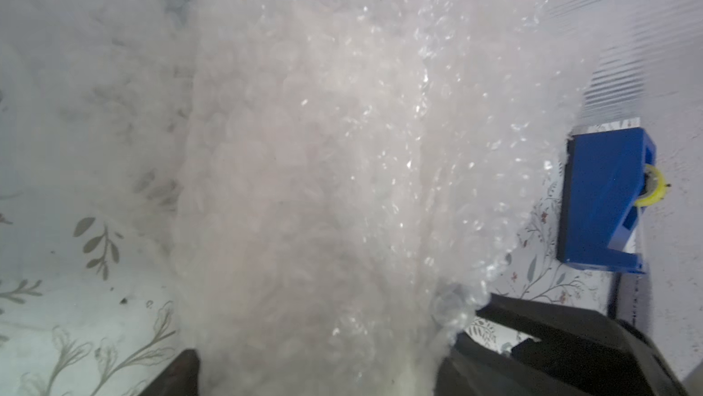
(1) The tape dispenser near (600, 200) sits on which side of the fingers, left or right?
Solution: Right
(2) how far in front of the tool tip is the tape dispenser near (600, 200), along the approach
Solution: 9.3 in
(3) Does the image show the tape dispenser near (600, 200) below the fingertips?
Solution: No
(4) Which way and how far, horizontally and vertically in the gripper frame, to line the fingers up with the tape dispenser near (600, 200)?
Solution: Right by 12.0 in, then down by 2.9 in
